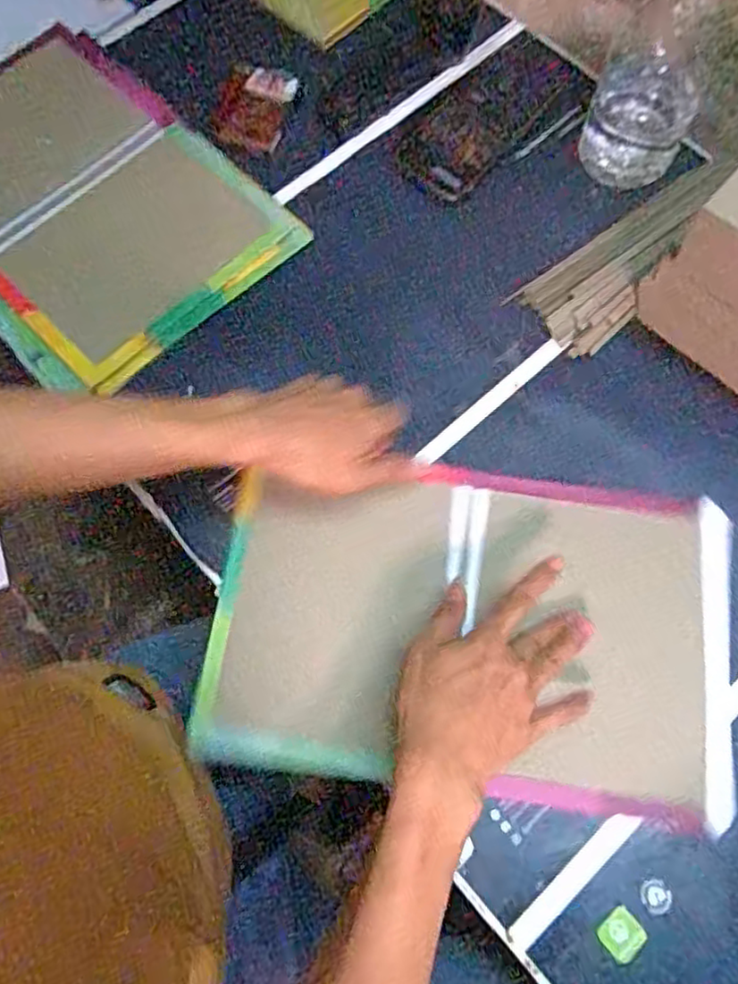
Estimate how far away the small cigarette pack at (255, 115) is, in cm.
63.8
